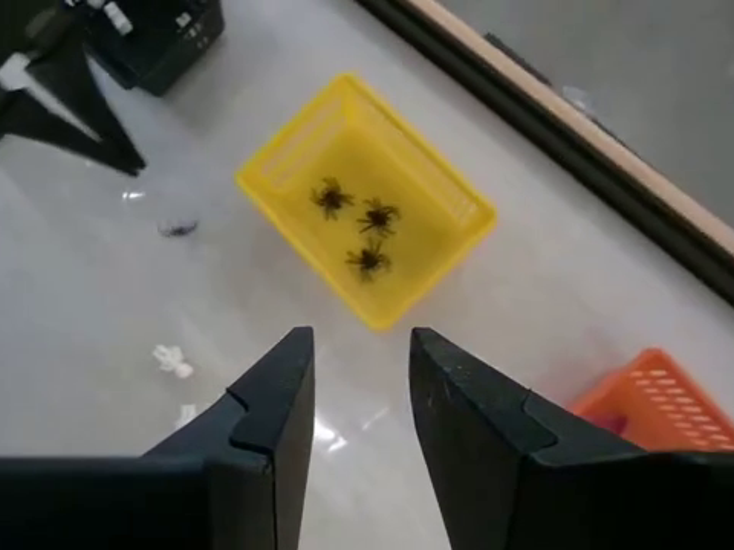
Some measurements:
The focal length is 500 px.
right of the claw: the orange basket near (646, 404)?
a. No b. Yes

b

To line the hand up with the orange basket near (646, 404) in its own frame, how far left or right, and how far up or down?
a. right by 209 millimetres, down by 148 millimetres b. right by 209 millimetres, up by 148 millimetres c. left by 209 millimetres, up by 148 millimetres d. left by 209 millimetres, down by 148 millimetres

a

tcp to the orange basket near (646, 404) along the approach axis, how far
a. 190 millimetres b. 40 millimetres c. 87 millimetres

a

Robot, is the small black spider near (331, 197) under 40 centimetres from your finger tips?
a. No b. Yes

b

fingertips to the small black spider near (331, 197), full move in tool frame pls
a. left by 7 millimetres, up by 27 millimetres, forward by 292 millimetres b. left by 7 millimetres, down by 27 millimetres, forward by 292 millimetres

b

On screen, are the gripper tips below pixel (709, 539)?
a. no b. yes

a

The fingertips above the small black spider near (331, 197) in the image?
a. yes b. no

b

